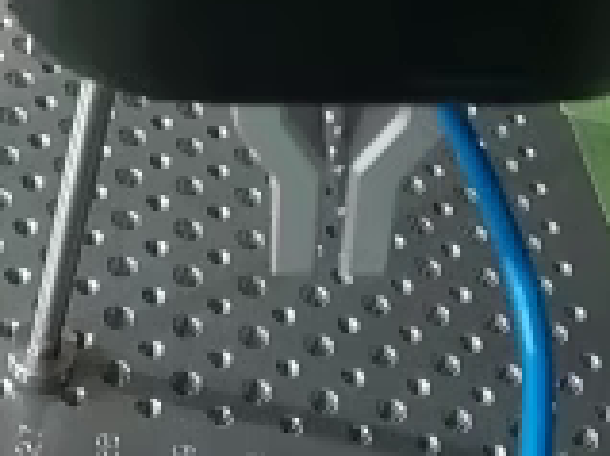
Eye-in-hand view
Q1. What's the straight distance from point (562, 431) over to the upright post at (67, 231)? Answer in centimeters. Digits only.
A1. 16.3

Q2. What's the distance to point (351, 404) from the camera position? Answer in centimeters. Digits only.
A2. 33.4

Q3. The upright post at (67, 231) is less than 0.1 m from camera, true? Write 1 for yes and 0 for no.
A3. 0

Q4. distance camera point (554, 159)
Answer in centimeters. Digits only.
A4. 44.7

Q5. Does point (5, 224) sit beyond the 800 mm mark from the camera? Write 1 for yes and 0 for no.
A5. 0

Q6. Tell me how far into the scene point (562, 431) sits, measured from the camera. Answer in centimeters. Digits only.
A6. 35.1

